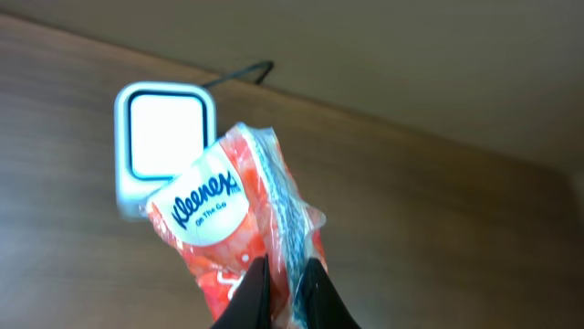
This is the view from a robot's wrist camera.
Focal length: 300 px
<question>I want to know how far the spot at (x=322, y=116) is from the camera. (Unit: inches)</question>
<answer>Estimated at 18 inches.</answer>
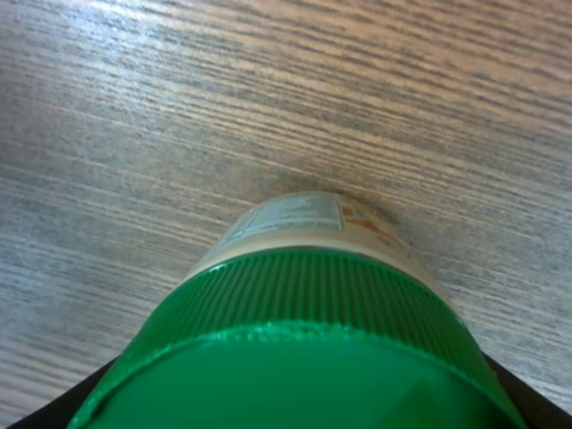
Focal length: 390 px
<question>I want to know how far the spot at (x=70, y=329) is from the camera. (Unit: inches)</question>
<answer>Estimated at 6 inches.</answer>
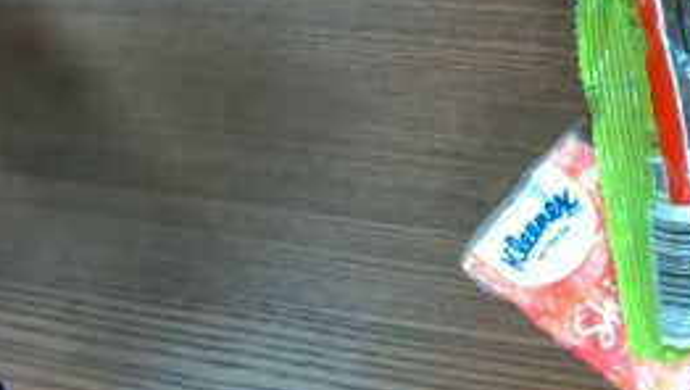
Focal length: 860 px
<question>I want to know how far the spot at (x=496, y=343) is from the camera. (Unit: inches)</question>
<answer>Estimated at 11 inches.</answer>
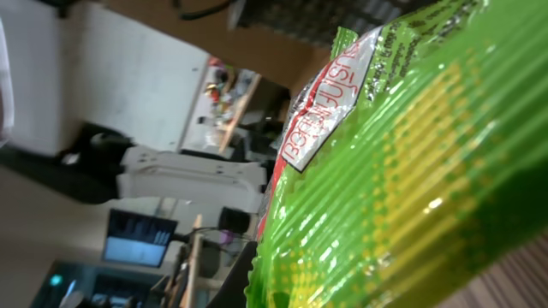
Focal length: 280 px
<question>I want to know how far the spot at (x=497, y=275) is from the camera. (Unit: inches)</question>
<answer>Estimated at 10 inches.</answer>
